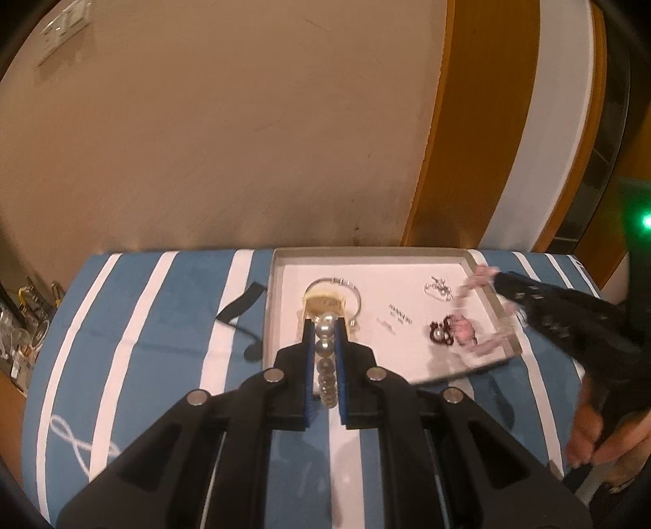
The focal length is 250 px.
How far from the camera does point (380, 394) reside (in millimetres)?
66

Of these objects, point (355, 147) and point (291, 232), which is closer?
point (355, 147)

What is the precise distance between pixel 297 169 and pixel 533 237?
21.04 inches

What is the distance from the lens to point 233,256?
0.35 meters

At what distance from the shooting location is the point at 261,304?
29.6 centimetres

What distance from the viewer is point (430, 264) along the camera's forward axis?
360 mm

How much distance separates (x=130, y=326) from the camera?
0.817 ft

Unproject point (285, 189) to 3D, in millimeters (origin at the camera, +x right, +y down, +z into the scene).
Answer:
(-57, -111, 348)

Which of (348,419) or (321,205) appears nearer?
(348,419)

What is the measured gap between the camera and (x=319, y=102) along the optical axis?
26.2cm

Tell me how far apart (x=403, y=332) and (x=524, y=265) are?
1.092 feet

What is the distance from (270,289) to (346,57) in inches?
11.65

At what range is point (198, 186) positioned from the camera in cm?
33.0

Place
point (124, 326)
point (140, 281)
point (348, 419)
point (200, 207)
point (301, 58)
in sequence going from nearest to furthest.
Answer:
point (348, 419)
point (301, 58)
point (124, 326)
point (140, 281)
point (200, 207)

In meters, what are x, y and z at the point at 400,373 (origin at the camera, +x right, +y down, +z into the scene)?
(0.081, 0.113, 0.237)

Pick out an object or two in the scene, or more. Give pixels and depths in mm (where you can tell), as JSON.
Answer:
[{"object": "pearl bracelet", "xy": [325, 354]}, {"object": "pink bracelet", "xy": [467, 330]}, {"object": "grey tray", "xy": [281, 260], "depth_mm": 338}, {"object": "dark bead bracelet", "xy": [441, 330]}, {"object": "striped blue cloth", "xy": [183, 325], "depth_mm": 262}, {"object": "card", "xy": [399, 315], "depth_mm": 292}]

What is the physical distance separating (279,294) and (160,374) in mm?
178

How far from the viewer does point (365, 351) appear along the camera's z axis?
0.09 meters
